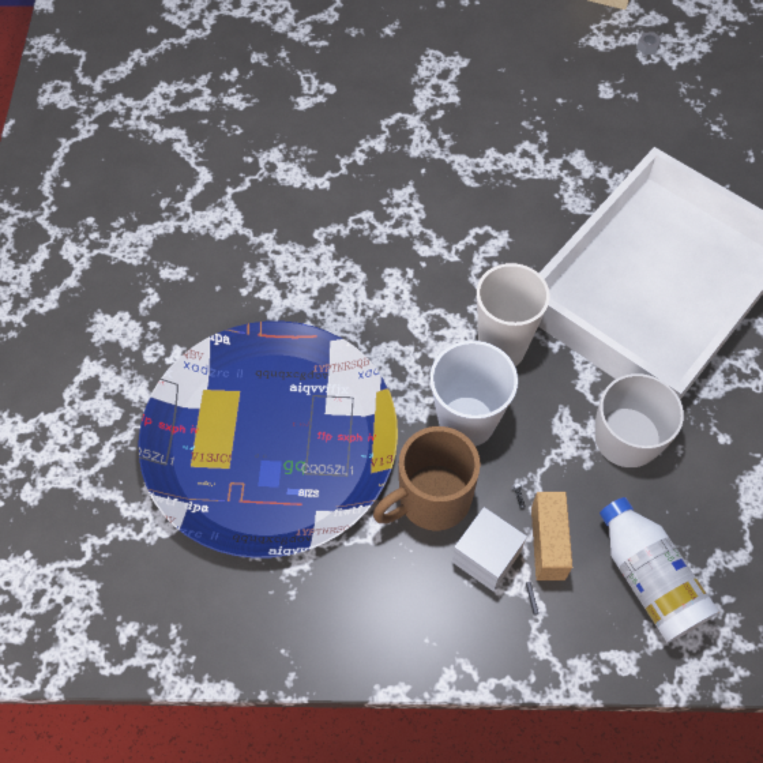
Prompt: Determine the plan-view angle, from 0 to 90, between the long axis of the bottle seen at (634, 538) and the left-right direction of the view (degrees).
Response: 63 degrees

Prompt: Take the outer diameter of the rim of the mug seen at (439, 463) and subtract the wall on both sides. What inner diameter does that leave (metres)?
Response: 0.065 m

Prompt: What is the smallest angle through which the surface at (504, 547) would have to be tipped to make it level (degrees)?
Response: 0 degrees

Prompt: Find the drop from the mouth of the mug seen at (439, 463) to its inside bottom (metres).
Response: 0.082 m

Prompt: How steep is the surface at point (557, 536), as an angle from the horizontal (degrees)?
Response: 0 degrees

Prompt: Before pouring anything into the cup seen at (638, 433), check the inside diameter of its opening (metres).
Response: 0.076 m

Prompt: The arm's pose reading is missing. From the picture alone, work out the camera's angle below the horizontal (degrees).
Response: 63 degrees

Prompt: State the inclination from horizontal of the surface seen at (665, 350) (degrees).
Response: 0 degrees

